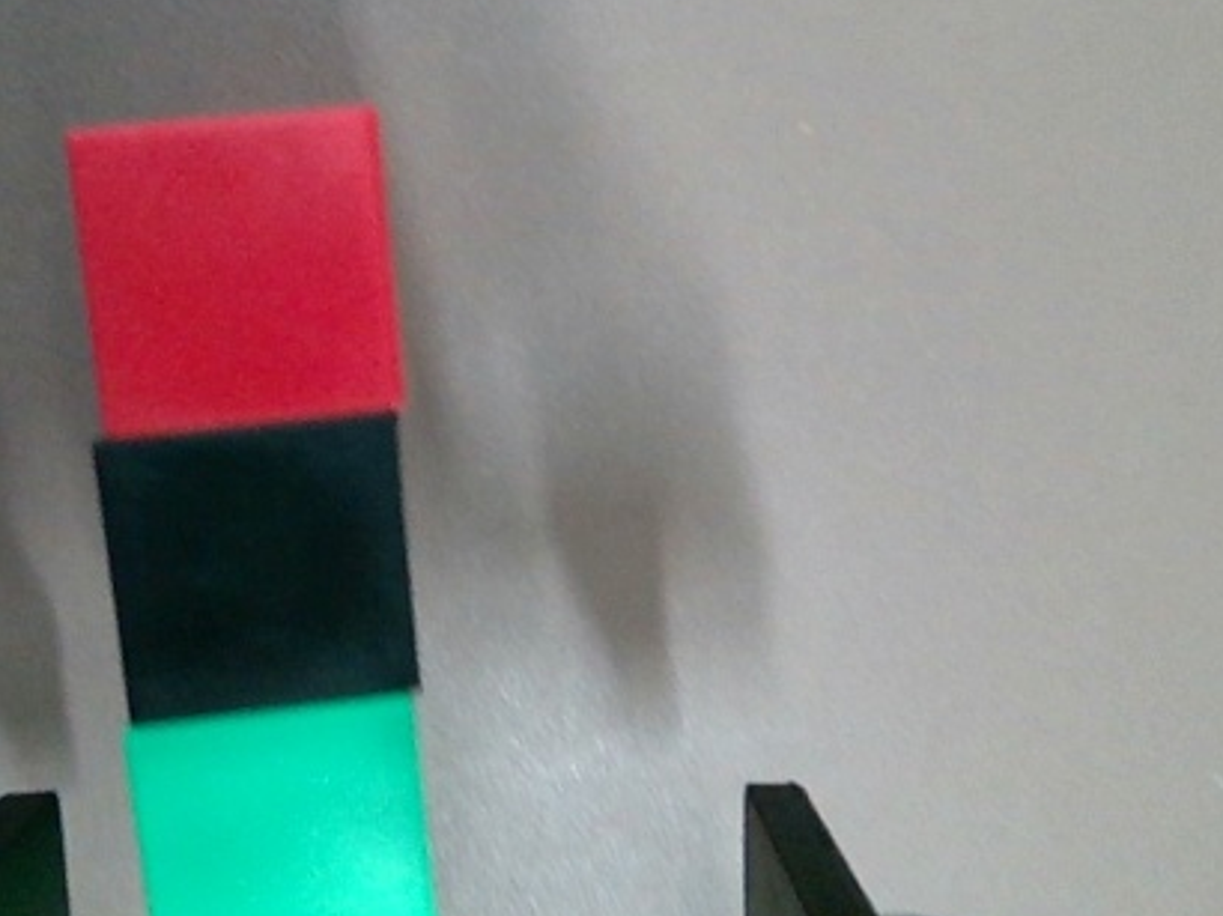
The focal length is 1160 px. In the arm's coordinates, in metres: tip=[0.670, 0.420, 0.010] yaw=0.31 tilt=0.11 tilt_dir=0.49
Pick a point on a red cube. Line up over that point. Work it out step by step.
Red cube: at (237, 264)
Spot straight below the gripper: (405, 806)
Gap right in the picture ≈ -0.019 m
Gap up in the picture ≈ 0.076 m
Picture right, in the arm's axes = (cos(yaw), sin(yaw)) = (cos(0.31), sin(0.31)) = (0.952, 0.305)
Picture up, in the arm's axes = (-sin(yaw), cos(yaw)) = (-0.305, 0.952)
Move = gap right · picture right + gap up · picture up = -0.019 · (0.952, 0.305) + 0.076 · (-0.305, 0.952) = (-0.041, 0.067) m
New position = tip + move = (0.670, 0.420) + (-0.041, 0.067) = (0.629, 0.487) m
Length of the move = √((-0.041)² + 0.067²) = 0.079 m
Already lined up (within 0.02 m)? 0.079 ≥ 0.02, so no
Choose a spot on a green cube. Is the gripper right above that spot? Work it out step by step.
Green cube: at (278, 845)
Spot straight below the gripper: (405, 806)
Gap right in the picture ≈ -0.016 m
Gap up in the picture ≈ 0.008 m, ignoring height (the point only appears below the landing spot because of the viewpoint)
Picture right, in the arm's axes = (cos(yaw), sin(yaw)) = (cos(0.31), sin(0.31)) = (0.952, 0.305)
Picture up, in the arm's axes = (-sin(yaw), cos(yaw)) = (-0.305, 0.952)
Move = gap right · picture right + gap up · picture up = -0.016 · (0.952, 0.305) + 0.008 · (-0.305, 0.952) = (-0.018, 0.003) m
New position = tip + move = (0.670, 0.420) + (-0.018, 0.003) = (0.652, 0.423) m
Length of the move = √((-0.018)² + 0.003²) = 0.018 m
Lined up (within 0.02 m)? 0.018 < 0.02, so yes
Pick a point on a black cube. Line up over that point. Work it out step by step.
Black cube: at (255, 562)
Spot straight below the gripper: (405, 806)
Gap right in the picture ≈ -0.018 m
Gap up in the picture ≈ 0.042 m
Picture right, in the arm's axes = (cos(yaw), sin(yaw)) = (cos(0.31), sin(0.31)) = (0.952, 0.305)
Picture up, in the arm's axes = (-sin(yaw), cos(yaw)) = (-0.305, 0.952)
Move = gap right · picture right + gap up · picture up = -0.018 · (0.952, 0.305) + 0.042 · (-0.305, 0.952) = (-0.030, 0.034) m
New position = tip + move = (0.670, 0.420) + (-0.030, 0.034) = (0.640, 0.454) m
Length of the move = √((-0.030)² + 0.034²) = 0.045 m
Already lined up (within 0.02 m)? 0.045 ≥ 0.02, so no
